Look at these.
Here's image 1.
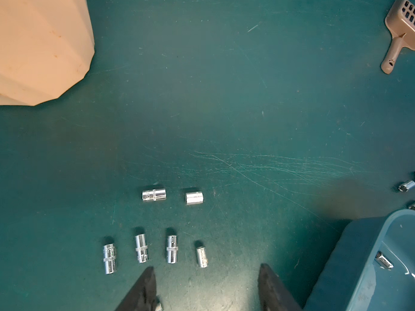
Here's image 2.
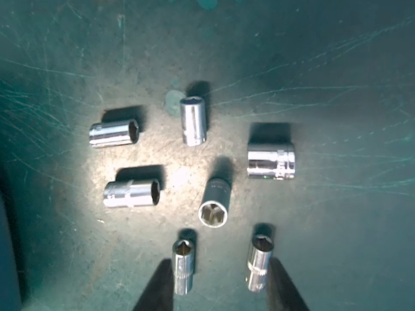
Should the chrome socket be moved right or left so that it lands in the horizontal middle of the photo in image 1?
right

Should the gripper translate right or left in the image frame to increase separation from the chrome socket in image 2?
right

